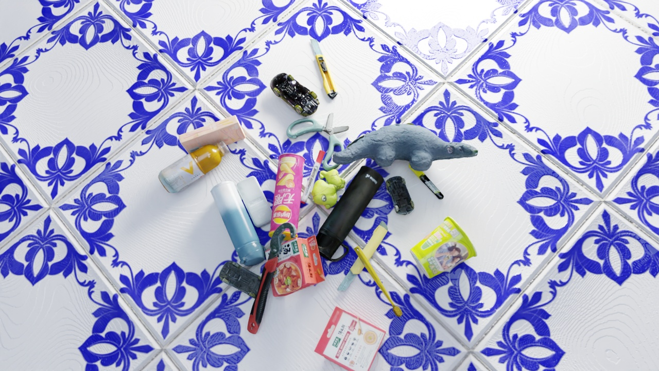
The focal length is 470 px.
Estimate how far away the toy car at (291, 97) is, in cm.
130.3
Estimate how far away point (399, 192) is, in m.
1.167
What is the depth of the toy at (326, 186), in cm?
120.4
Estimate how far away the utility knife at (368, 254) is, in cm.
114.2
